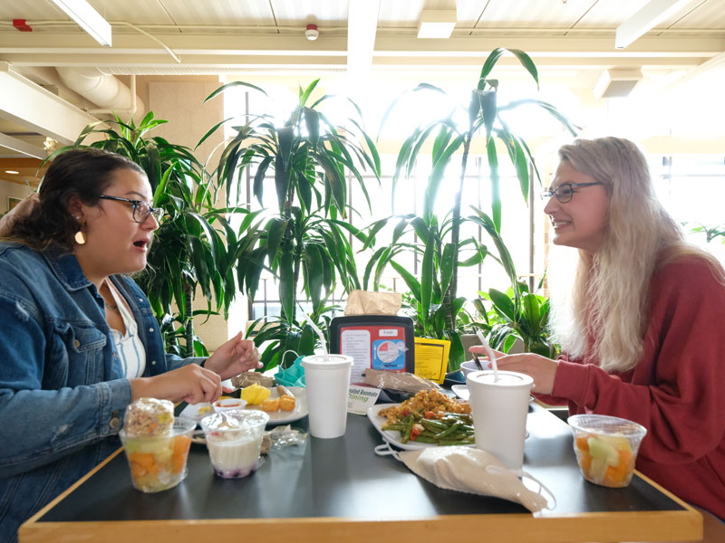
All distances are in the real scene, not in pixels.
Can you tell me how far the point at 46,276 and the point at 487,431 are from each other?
111cm

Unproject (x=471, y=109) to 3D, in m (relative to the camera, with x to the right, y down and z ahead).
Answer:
(0.43, -0.64, 2.01)

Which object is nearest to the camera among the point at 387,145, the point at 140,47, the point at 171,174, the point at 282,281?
the point at 282,281

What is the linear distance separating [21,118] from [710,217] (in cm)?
1178

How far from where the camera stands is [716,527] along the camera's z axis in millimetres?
1154

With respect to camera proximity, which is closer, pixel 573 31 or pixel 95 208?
pixel 95 208

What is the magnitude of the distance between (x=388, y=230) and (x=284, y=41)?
317 centimetres

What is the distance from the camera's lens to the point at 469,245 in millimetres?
2439

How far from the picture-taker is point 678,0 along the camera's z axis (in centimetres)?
291

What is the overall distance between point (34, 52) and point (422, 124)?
167 inches

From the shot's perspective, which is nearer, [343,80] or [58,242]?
[58,242]

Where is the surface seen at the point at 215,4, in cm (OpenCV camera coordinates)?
(-122, -221, 421)

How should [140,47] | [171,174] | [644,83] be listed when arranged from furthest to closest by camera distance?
[644,83]
[140,47]
[171,174]

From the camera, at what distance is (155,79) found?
7.36 metres

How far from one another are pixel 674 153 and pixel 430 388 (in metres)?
8.28

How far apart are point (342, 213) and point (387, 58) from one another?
3.26m

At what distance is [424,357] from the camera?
1677mm

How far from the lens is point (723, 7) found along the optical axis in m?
4.31

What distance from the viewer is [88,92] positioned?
227 inches

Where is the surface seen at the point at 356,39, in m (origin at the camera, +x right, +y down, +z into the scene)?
(-0.04, -1.72, 3.76)

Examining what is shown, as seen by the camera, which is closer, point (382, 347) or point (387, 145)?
point (382, 347)

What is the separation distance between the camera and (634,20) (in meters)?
3.39

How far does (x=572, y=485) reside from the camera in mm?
914
